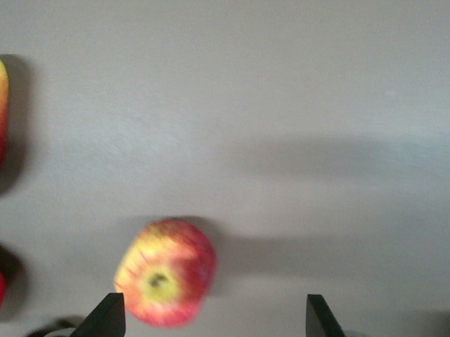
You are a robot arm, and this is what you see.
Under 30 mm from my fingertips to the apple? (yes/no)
no
